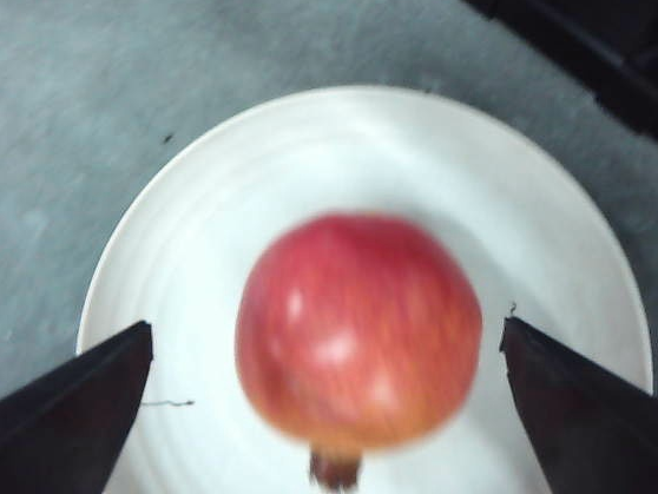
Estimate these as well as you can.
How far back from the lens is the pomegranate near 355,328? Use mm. I'd estimate 144 millimeters.
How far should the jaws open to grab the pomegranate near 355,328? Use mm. The pomegranate near 355,328: about 77 millimeters.
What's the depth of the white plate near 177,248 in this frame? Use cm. The camera is 21.9 centimeters from the white plate near 177,248.
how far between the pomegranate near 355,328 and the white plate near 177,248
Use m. Best guess: 0.104 meters.
